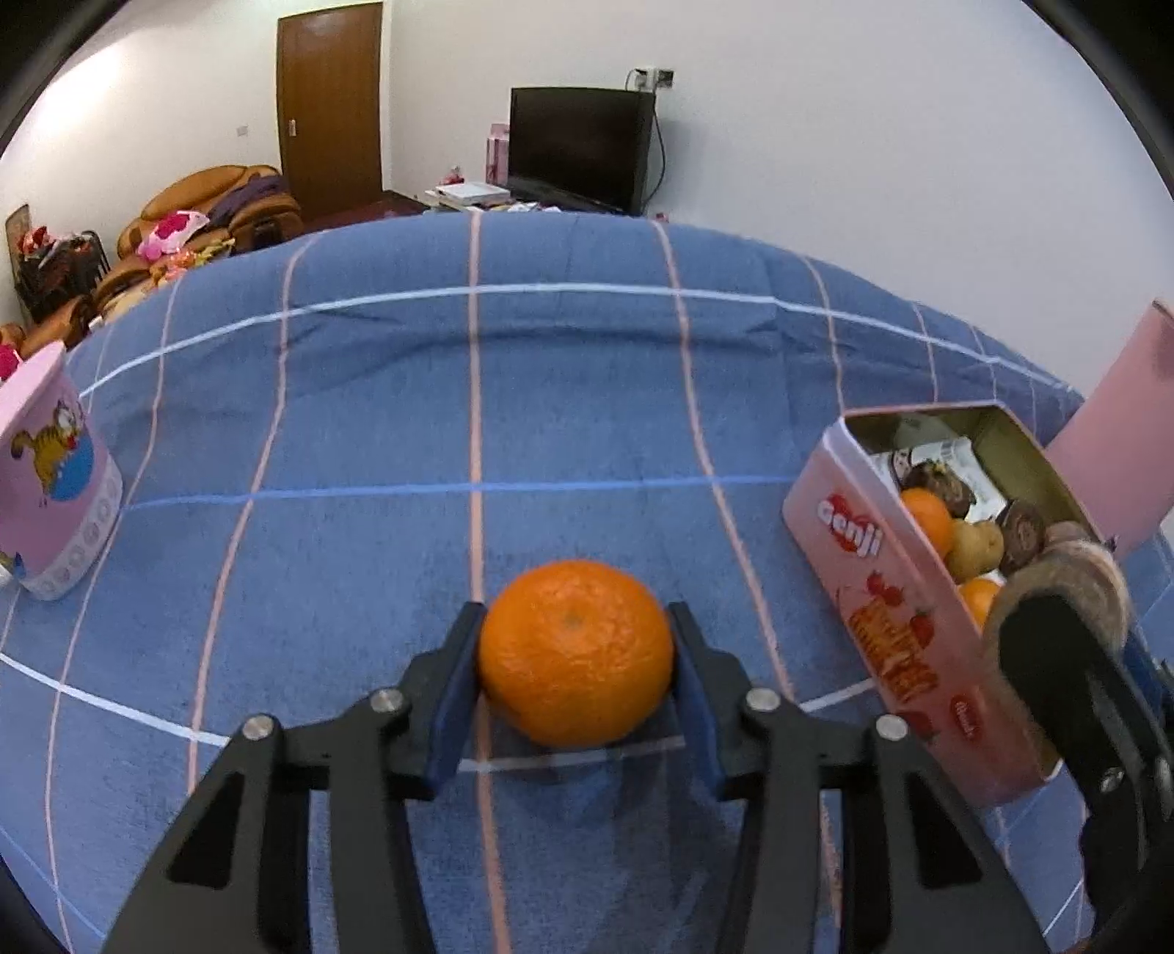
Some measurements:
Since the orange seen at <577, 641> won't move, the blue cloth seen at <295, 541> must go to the right in the image to meet it.
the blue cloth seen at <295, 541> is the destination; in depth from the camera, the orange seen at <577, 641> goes farther
